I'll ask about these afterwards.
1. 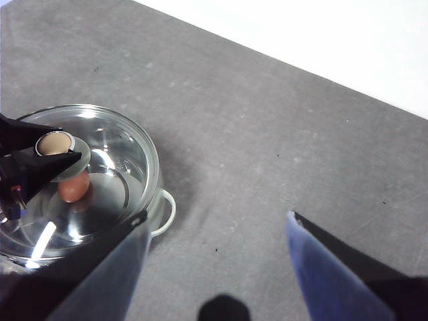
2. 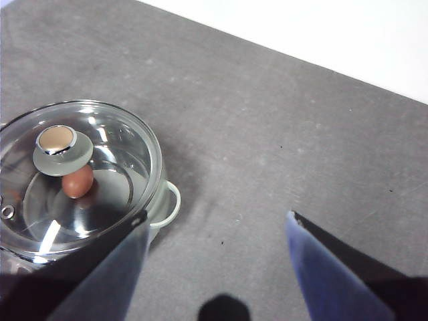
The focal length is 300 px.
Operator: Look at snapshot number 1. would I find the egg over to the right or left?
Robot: Left
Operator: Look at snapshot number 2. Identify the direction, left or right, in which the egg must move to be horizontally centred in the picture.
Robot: Right
